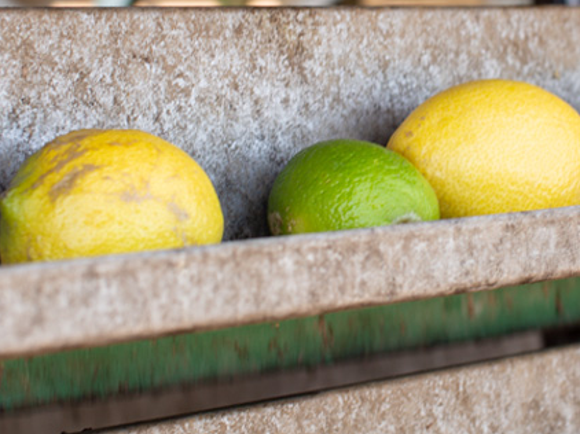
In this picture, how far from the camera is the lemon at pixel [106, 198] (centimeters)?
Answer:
approx. 46.7 centimeters
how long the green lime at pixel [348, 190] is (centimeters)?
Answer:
approx. 5.7 centimeters
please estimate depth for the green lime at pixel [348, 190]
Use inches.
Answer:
approx. 19.6 inches
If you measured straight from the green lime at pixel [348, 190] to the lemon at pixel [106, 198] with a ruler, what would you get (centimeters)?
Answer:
approx. 8.5 centimeters
